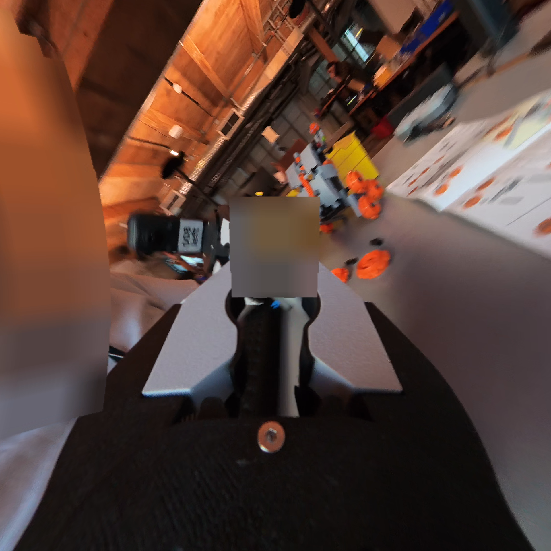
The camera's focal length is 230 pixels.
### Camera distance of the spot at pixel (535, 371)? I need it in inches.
4.3

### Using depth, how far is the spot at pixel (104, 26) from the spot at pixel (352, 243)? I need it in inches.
134.2

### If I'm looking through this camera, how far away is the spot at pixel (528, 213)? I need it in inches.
6.4

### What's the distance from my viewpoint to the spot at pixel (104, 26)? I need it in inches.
86.0

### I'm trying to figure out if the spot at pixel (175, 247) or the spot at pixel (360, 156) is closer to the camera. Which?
spot at pixel (175, 247)

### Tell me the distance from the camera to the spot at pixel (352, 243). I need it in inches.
14.3

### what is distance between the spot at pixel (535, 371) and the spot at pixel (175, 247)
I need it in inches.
11.9

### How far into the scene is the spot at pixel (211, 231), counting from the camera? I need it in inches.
10.5

